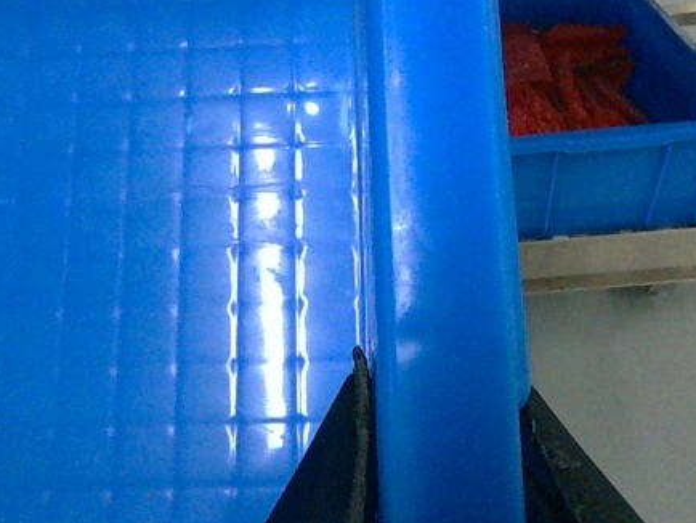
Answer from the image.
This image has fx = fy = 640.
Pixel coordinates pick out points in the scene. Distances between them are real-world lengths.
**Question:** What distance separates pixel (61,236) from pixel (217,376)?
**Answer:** 3.1 inches.

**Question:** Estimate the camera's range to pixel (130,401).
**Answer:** 8.8 inches.

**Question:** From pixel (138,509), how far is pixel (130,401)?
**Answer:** 1.4 inches.

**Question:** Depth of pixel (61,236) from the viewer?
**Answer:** 9.4 inches.

